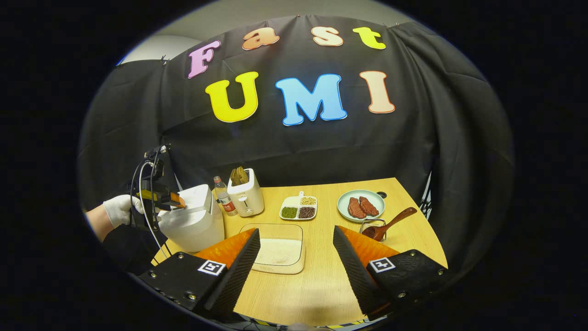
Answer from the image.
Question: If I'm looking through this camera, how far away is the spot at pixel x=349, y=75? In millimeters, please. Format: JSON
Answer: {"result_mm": 619}

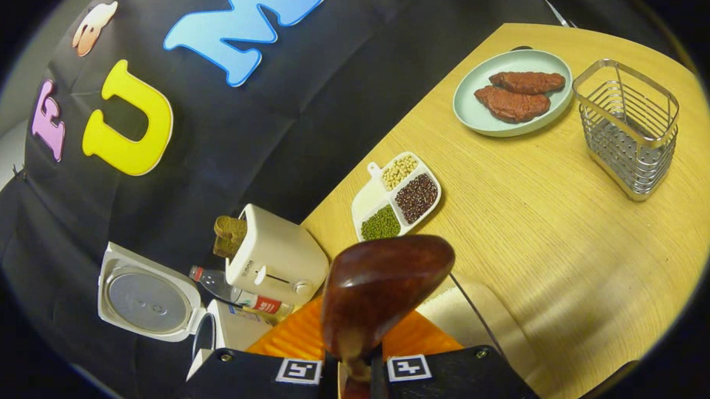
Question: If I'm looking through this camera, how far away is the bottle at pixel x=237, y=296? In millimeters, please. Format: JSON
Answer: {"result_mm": 372}

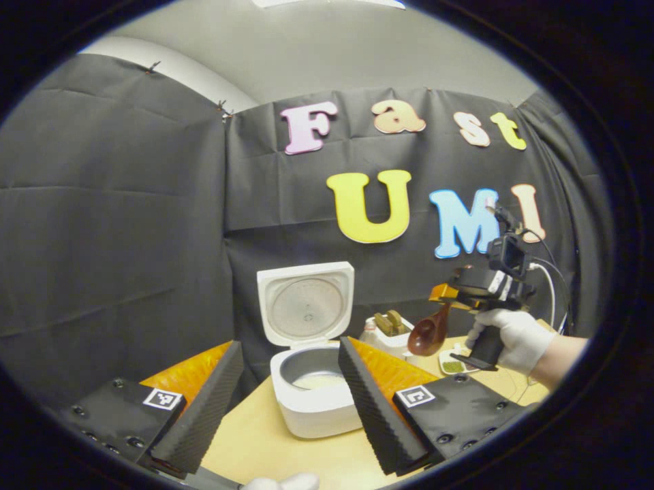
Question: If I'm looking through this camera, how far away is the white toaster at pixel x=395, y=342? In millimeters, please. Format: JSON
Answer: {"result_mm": 535}

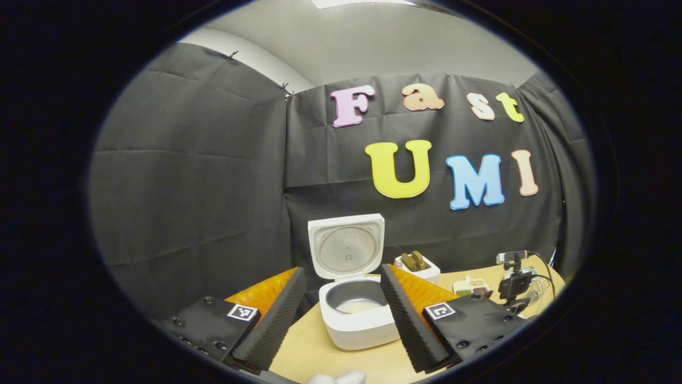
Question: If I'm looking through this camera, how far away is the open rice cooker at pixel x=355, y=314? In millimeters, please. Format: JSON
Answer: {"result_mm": 343}

